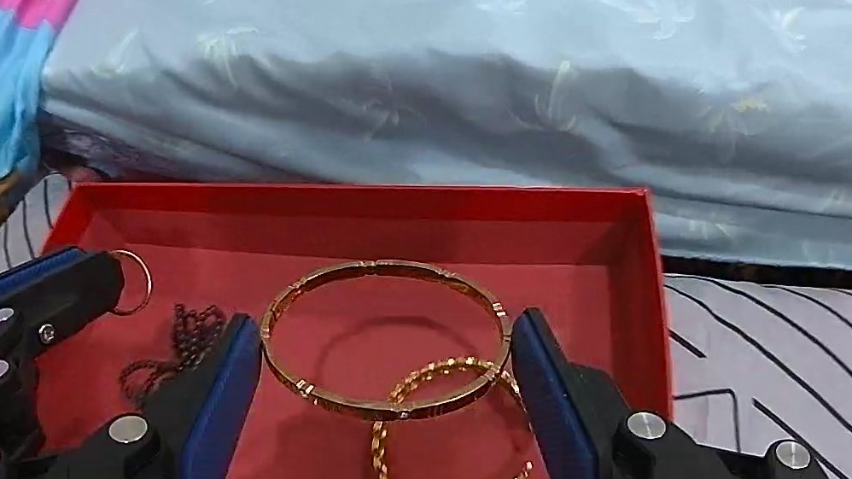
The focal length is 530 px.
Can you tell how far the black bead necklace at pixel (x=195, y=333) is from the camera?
I'd estimate 201 mm.
